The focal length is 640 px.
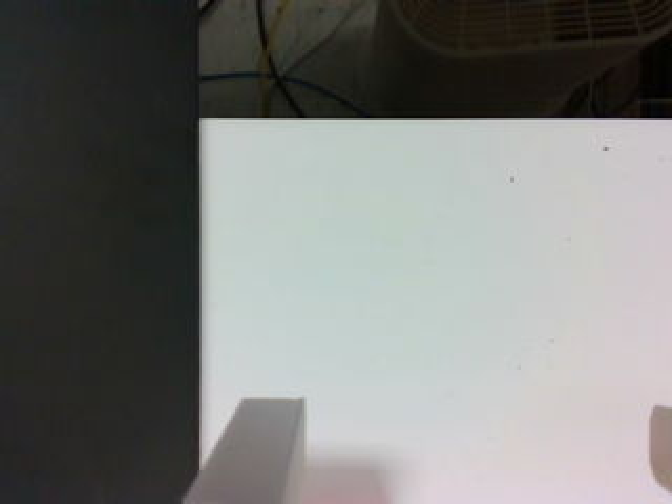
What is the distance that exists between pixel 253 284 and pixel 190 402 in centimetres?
6.6

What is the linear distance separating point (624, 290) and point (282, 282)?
0.169m

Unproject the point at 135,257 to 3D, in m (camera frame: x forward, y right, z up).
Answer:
(0.317, -0.099, -0.003)

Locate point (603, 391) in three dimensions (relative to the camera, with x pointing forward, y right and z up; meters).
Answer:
(0.321, 0.132, -0.070)

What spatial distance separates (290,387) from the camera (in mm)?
321

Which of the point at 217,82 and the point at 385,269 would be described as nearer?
the point at 385,269

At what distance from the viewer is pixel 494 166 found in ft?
1.039

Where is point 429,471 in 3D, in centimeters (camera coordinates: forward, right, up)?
(32.3, 4.6, -11.0)

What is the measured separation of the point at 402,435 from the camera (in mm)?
322

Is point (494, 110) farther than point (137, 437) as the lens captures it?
Yes

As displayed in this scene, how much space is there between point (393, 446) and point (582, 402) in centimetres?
9.6

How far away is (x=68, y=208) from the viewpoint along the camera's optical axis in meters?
0.316

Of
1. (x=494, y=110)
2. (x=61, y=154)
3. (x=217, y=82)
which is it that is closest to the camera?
(x=61, y=154)

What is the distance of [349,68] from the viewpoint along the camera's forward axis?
4.156 feet

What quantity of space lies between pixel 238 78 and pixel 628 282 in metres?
1.073

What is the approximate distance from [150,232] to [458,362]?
0.543 feet

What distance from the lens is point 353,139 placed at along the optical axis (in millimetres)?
316

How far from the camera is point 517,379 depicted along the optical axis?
1.053 ft

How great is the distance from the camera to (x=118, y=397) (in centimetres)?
32.0

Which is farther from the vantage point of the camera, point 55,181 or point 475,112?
point 475,112

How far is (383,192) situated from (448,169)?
0.111 feet

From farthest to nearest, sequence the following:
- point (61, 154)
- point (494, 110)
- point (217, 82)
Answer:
point (217, 82)
point (494, 110)
point (61, 154)

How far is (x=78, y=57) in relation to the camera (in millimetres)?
313
